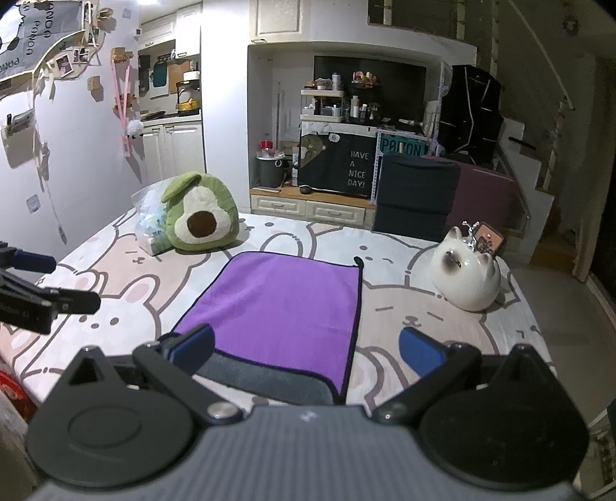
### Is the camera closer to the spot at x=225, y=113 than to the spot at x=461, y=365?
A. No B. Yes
A. No

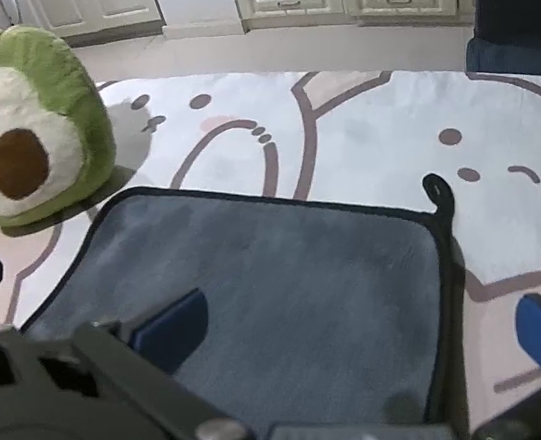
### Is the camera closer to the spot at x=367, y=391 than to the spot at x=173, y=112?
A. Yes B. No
A. Yes

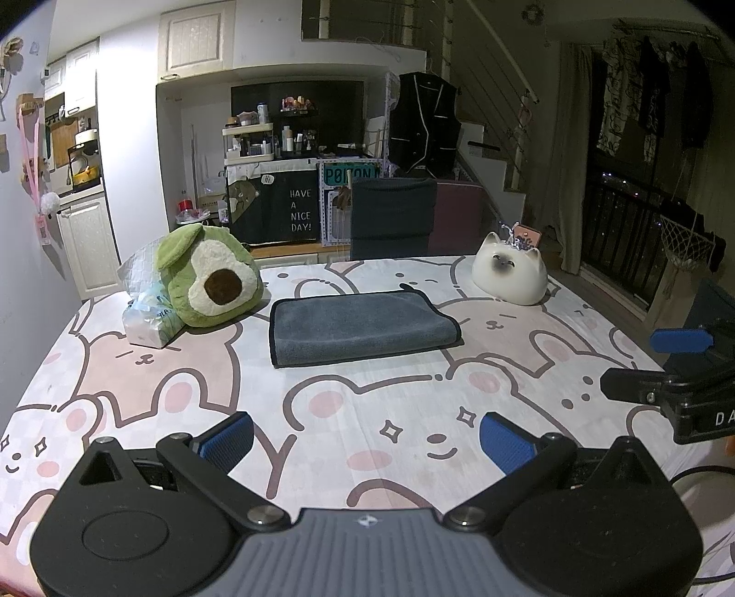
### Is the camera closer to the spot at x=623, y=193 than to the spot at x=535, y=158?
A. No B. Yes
B. Yes

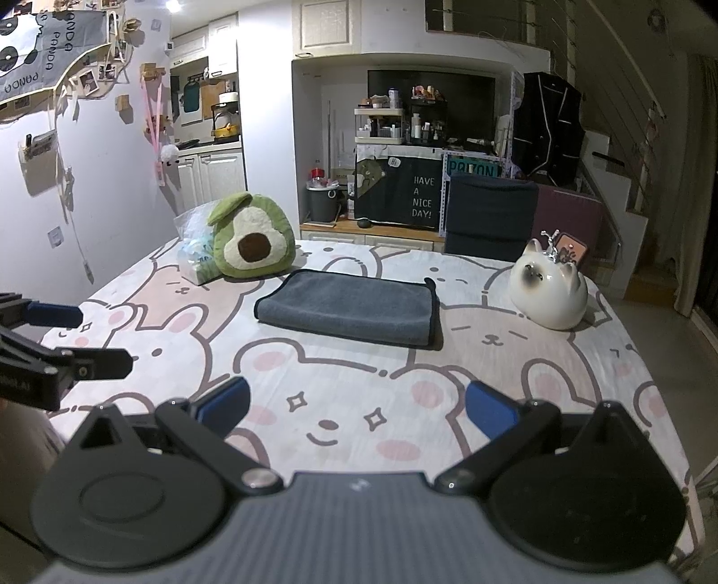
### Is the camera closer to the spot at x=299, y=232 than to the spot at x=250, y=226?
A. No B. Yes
A. No

